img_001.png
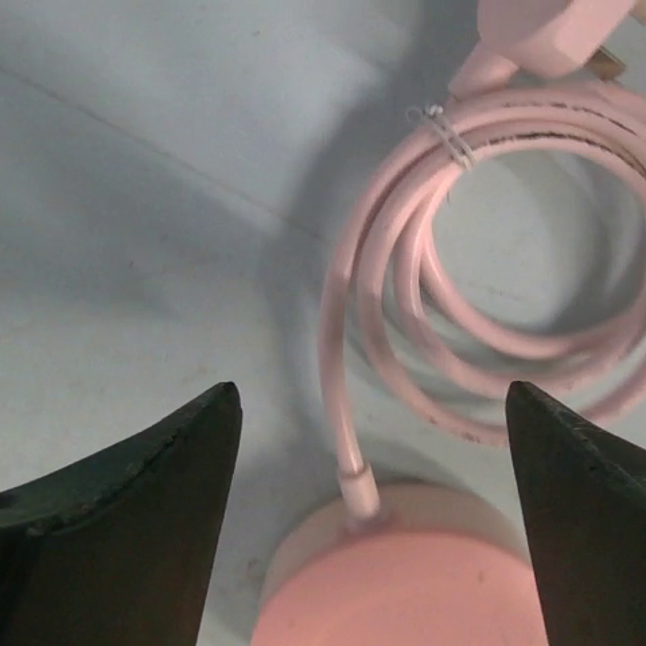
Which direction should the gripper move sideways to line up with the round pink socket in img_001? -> right
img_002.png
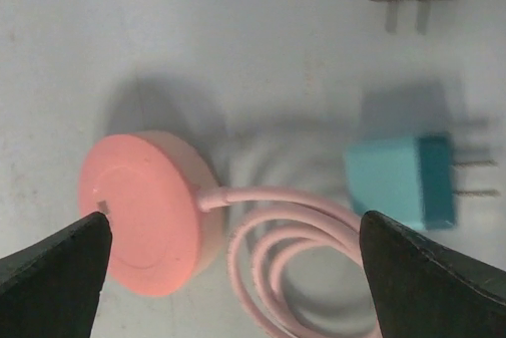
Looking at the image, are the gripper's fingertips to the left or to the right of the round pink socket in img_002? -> right
